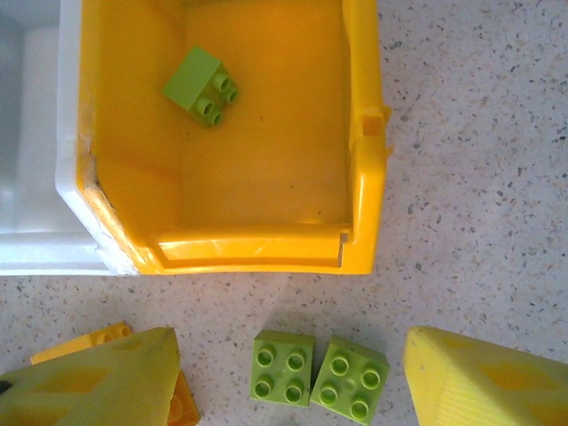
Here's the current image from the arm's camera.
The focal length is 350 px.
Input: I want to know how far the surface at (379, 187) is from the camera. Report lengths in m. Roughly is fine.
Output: The camera is 0.13m from the surface at (379, 187).
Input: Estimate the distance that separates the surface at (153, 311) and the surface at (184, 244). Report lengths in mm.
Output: About 73mm.
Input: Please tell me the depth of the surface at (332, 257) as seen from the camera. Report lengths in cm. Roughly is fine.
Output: Somewhere near 16cm.
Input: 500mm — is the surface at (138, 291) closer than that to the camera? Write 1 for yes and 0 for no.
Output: 1
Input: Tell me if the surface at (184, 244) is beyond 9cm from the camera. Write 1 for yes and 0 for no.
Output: 1
